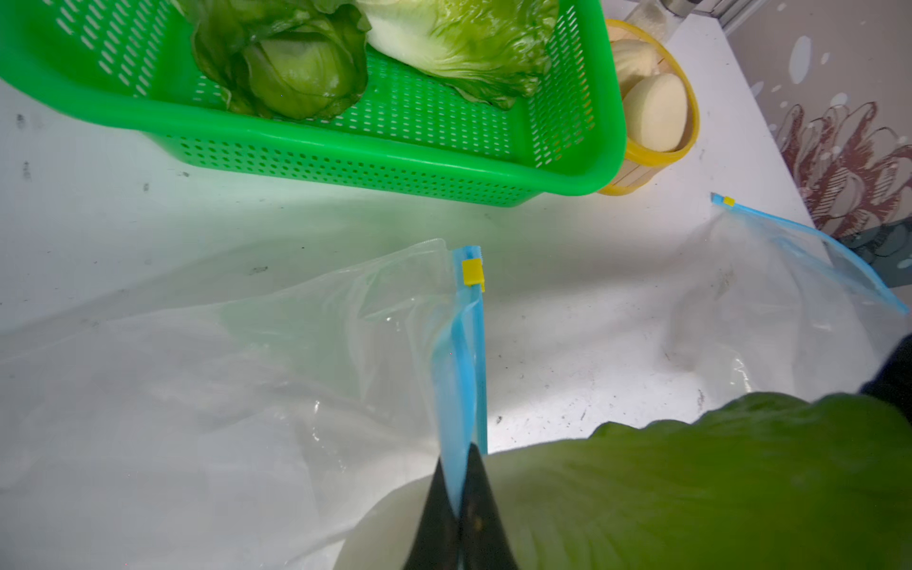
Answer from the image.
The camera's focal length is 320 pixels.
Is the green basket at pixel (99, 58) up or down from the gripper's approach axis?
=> Move the gripper up.
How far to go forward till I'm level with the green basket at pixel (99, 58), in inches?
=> 6.4 inches more.
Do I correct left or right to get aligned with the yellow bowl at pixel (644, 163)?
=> I'm going with right.
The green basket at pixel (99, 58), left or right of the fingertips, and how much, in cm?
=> Just about 21.2 centimetres to the left.
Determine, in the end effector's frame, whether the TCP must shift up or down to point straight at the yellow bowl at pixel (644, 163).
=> Move the gripper up.
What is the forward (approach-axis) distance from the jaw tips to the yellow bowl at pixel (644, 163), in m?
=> Around 0.267 metres to go.
